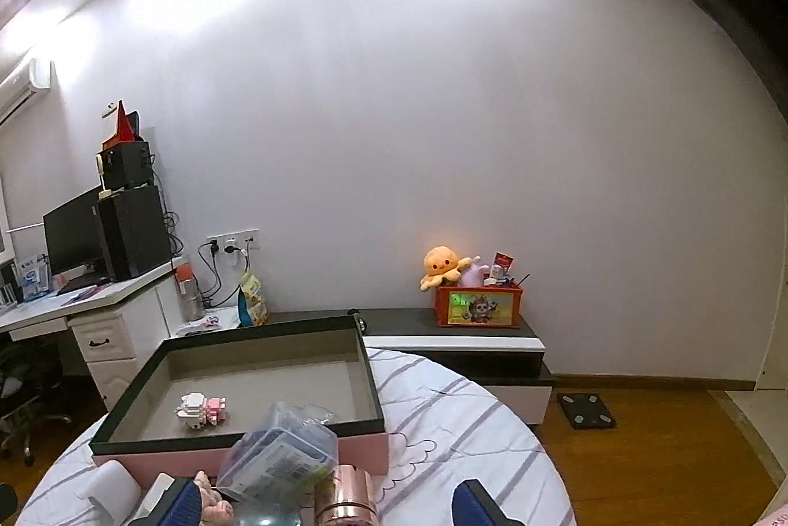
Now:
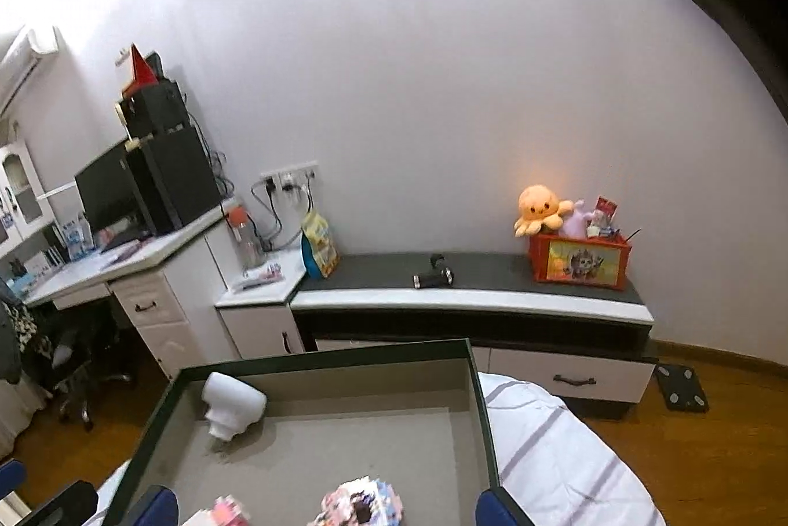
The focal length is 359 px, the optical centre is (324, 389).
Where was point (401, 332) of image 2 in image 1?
hidden
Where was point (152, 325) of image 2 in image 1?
[103, 361]
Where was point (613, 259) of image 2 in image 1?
[507, 302]
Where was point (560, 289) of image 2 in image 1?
[460, 331]
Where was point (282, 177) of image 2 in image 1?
[225, 240]
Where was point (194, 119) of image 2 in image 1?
[158, 179]
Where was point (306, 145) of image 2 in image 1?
[249, 213]
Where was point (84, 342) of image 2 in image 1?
[33, 378]
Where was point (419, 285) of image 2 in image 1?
hidden
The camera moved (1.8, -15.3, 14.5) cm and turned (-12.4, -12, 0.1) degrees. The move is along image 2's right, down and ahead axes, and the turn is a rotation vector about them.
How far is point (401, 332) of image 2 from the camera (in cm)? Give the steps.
Same point in image 1: hidden, so can't triangulate
Estimated depth ≈ 108.1 cm
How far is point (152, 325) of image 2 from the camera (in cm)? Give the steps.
Same point in image 1: (103, 361)
Lens distortion: too large to triangulate
Estimated depth ≈ 119.0 cm
